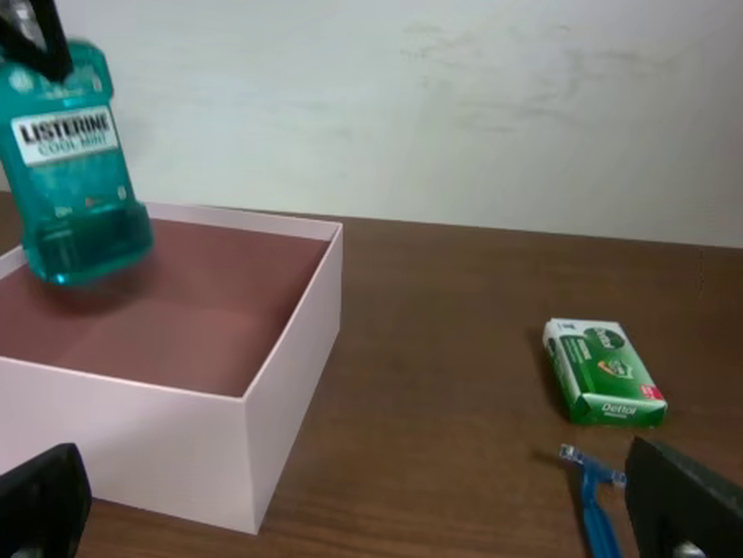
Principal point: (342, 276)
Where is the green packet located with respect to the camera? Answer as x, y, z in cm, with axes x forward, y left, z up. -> (33.3, -17.0, -7.4)
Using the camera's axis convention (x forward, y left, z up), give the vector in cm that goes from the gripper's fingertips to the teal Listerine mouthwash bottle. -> (18.9, 16.5, 14.3)
